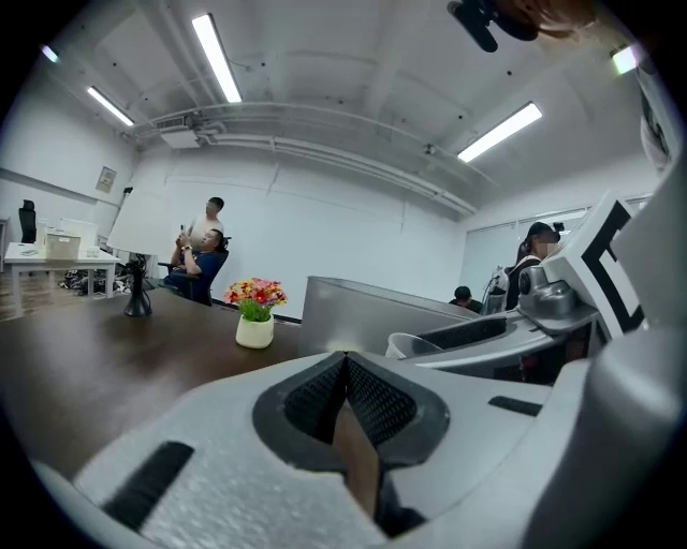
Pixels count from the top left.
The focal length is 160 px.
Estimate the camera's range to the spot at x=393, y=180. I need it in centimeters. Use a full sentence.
The range from the camera to the spot at x=393, y=180 is 239.6 centimeters.
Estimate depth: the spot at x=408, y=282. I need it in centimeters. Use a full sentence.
From the viewpoint of this photo, the spot at x=408, y=282 is 286.8 centimeters away.
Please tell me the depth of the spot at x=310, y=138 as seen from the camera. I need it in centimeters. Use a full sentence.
From the lens, the spot at x=310, y=138 is about 236.5 centimeters away.
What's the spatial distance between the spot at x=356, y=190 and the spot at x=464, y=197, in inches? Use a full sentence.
The distance of the spot at x=356, y=190 from the spot at x=464, y=197 is about 90.6 inches.
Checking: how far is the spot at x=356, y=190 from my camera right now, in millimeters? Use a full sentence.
The estimated depth of the spot at x=356, y=190 from the camera is 2721 millimeters.
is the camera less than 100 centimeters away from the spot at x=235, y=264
No.
